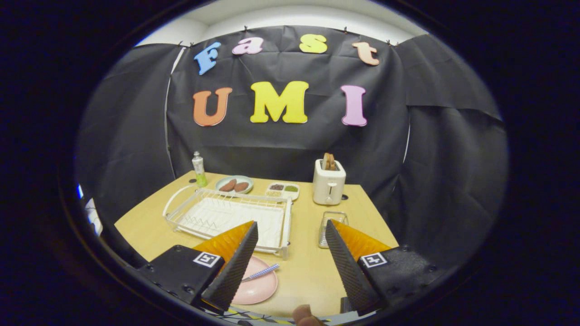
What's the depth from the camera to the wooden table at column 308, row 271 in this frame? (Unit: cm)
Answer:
roughly 27.5cm
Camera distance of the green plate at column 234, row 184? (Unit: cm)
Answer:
roughly 71.4cm
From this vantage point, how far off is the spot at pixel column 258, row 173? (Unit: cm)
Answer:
roughly 91.2cm
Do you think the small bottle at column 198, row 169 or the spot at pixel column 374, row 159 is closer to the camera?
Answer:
the small bottle at column 198, row 169
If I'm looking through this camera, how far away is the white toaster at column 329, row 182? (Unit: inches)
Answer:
roughly 22.3in
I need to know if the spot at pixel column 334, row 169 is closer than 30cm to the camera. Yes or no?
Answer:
no
